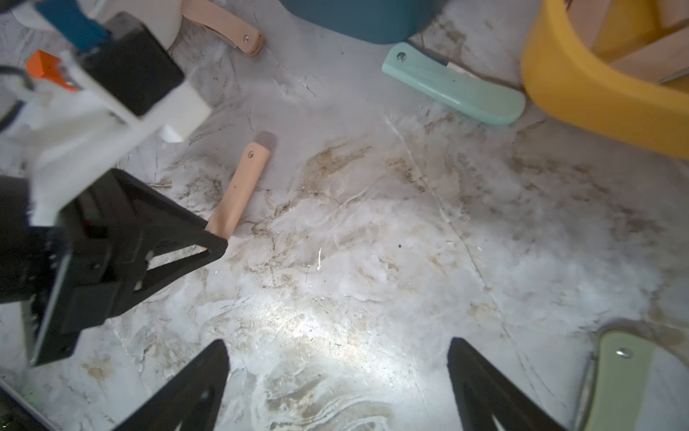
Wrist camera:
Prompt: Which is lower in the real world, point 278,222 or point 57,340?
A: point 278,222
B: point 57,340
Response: A

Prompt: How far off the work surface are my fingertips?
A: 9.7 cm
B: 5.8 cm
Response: A

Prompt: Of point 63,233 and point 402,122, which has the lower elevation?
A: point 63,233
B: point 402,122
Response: B

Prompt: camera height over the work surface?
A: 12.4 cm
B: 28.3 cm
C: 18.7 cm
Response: C

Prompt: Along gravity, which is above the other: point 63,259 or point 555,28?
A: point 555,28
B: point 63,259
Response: B

